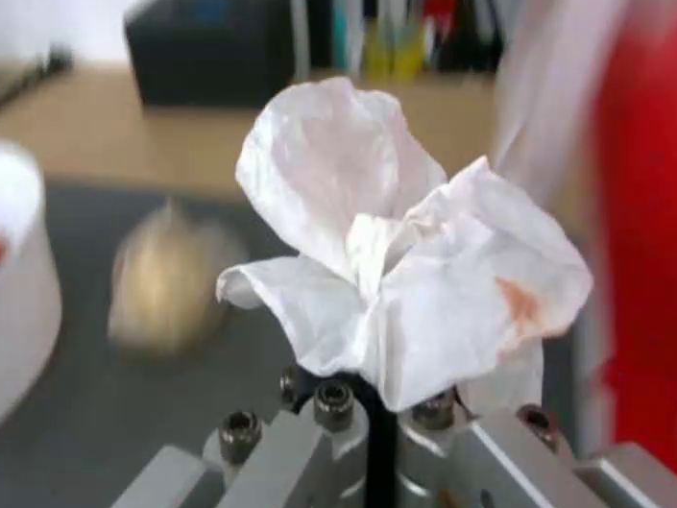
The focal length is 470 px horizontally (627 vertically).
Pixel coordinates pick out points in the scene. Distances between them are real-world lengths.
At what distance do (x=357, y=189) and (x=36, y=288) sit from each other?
0.322 m

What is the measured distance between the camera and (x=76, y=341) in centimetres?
40.4

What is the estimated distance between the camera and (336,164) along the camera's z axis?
12.7 centimetres

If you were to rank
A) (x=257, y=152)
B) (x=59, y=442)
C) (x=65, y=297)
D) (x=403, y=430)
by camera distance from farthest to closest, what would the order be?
1. (x=65, y=297)
2. (x=59, y=442)
3. (x=257, y=152)
4. (x=403, y=430)

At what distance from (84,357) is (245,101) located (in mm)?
343

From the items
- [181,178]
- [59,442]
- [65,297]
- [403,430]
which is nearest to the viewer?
[403,430]

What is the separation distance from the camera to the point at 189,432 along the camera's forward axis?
1.132 feet

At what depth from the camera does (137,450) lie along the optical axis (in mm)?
338

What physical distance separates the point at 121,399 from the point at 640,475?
0.370m

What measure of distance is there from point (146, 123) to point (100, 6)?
0.229 meters

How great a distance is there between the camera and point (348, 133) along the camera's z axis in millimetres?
130

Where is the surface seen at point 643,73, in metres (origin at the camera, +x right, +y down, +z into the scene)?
(0.099, -0.044, 0.159)

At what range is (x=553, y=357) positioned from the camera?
0.367 m

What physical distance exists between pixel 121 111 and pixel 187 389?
438 millimetres

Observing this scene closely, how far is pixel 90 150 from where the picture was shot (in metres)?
0.613

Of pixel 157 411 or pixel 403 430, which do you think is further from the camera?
pixel 157 411

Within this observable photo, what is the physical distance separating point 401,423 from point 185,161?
0.539 m

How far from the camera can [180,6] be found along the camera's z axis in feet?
2.154

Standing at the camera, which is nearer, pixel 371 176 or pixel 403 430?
pixel 403 430

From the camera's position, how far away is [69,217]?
1.698ft

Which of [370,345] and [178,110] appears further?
[178,110]

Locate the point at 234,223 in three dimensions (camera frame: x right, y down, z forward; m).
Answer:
(-0.111, -0.024, 0.496)

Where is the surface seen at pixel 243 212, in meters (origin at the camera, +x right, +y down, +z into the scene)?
(-0.104, -0.033, 0.507)
